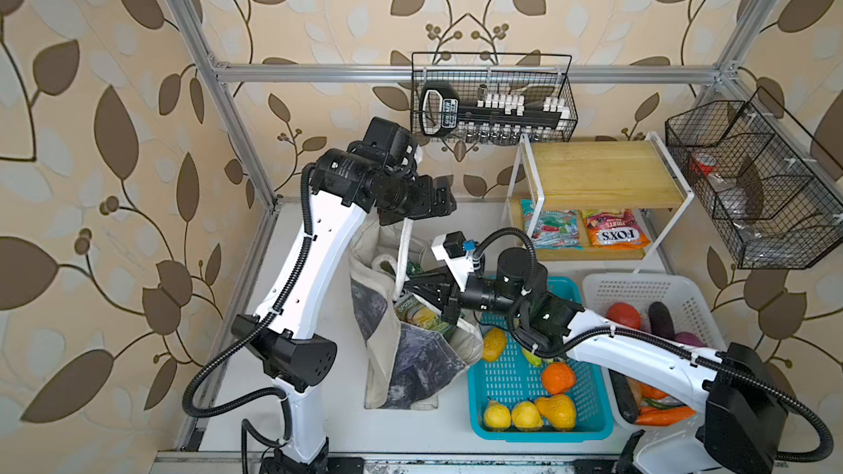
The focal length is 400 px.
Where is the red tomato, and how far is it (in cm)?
(623, 310), 93.6 cm
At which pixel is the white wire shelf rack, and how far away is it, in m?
(573, 196), 0.776 m
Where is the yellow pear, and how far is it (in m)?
(560, 410), 0.781 m
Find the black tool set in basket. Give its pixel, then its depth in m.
(495, 119), 0.852 m
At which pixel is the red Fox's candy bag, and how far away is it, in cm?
(607, 228), 91.4 cm
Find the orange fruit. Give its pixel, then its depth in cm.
(558, 378), 82.1 cm
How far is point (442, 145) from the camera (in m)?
1.111
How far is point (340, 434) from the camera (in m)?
0.869
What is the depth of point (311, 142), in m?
1.104
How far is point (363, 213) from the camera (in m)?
0.515
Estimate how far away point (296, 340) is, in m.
0.466
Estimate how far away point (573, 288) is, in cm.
91.3
